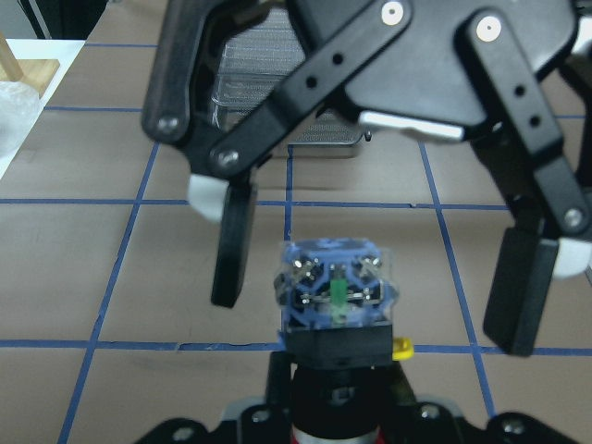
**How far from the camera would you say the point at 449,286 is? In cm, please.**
55.5 centimeters

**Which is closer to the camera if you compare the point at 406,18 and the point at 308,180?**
the point at 406,18

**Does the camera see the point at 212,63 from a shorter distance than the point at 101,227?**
yes

